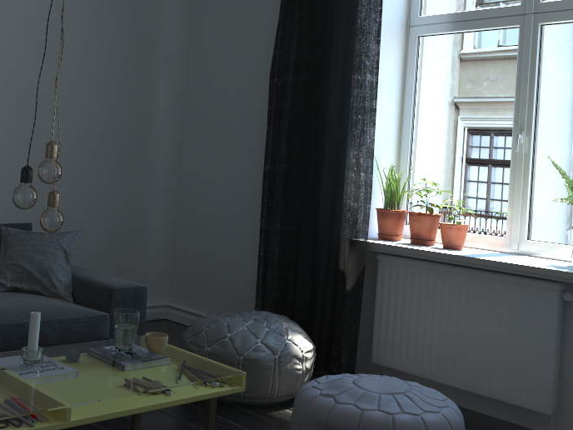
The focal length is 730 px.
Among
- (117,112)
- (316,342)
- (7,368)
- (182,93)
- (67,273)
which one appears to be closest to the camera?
(67,273)

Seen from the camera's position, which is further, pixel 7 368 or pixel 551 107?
pixel 7 368

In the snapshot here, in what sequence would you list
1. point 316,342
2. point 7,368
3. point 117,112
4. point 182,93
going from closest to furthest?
point 316,342 < point 117,112 < point 182,93 < point 7,368

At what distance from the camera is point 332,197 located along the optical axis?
4120 millimetres

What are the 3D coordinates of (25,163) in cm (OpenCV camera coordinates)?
(-160, -31, 440)

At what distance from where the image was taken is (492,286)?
366 centimetres

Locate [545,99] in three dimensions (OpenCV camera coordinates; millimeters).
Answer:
(1374, -617, 3957)

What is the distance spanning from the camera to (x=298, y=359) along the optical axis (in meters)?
3.60

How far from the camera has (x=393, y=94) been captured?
4487 millimetres

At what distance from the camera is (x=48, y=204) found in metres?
2.27

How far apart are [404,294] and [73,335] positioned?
1720 millimetres

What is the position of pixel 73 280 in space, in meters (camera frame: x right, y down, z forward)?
(-1.12, 0.34, 3.83)

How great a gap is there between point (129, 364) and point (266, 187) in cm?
704

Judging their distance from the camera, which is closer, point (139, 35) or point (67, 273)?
point (67, 273)

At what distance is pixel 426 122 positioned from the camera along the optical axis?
4.45m

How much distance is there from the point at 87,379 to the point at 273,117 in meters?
7.33

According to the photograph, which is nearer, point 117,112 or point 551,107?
point 551,107

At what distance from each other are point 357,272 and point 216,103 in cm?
170

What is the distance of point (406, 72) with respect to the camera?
4528mm

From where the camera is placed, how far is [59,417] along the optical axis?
6.94 ft

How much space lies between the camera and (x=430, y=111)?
443cm

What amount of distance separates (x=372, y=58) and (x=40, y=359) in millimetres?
2387

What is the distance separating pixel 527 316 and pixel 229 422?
1458mm
